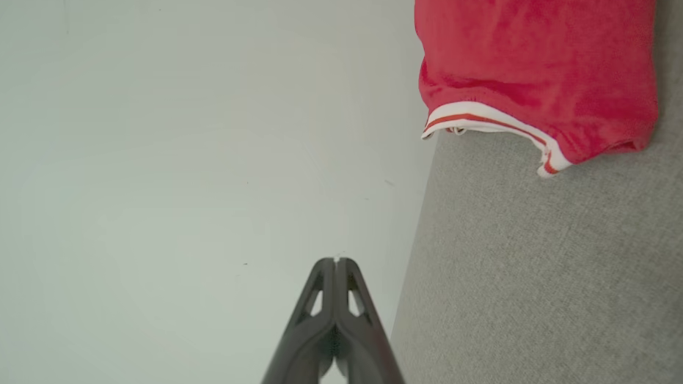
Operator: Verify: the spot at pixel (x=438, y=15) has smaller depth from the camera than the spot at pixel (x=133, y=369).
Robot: Yes.
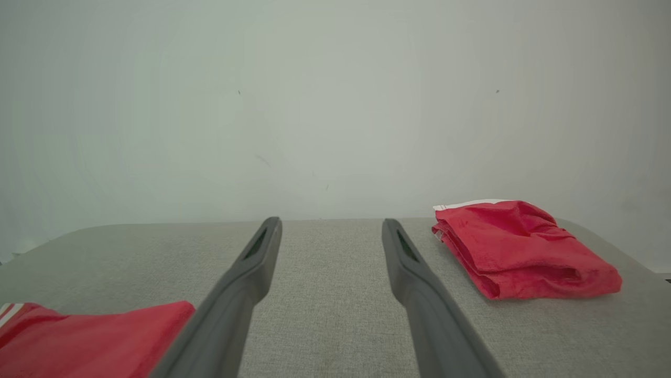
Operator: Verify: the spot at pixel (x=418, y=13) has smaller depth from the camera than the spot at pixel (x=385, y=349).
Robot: No.
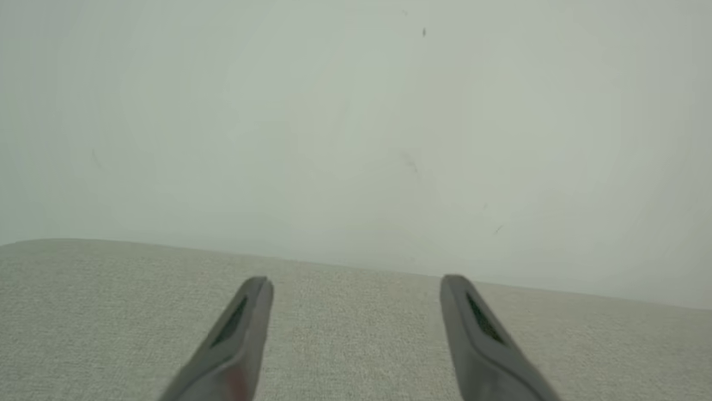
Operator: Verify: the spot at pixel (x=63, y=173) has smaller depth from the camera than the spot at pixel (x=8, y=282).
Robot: No.
